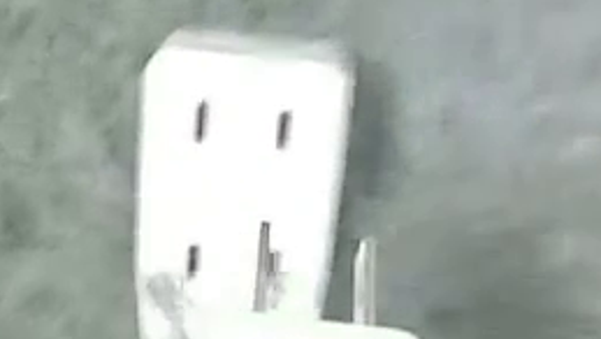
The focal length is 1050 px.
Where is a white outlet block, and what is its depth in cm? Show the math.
Position in the image: (244, 131)
Opposite edges: (139, 189), (338, 204)
Apparent size = sqrt((338 - 139)^2 + (204 - 189)^2) = 200 px
Actual size ≈ 3.1 cm
Distance = focal length * actual size / apparent size = 1050 * 3.1 / 200 = 16.3 cm
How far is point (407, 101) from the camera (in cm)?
17.5
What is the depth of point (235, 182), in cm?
16.0
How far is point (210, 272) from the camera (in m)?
0.166
